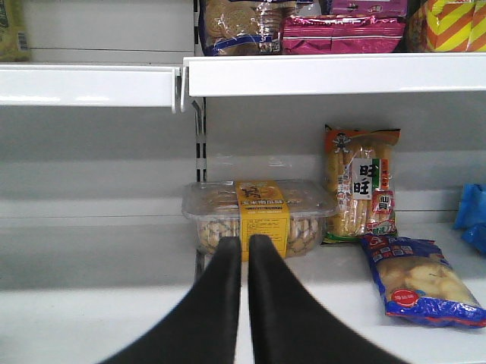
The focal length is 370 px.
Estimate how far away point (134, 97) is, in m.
0.300
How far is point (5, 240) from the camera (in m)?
0.652
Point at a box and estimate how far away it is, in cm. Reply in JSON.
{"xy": [209, 204], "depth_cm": 58.4}
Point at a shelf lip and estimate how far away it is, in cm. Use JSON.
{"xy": [390, 72], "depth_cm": 30.0}
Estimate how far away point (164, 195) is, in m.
0.698
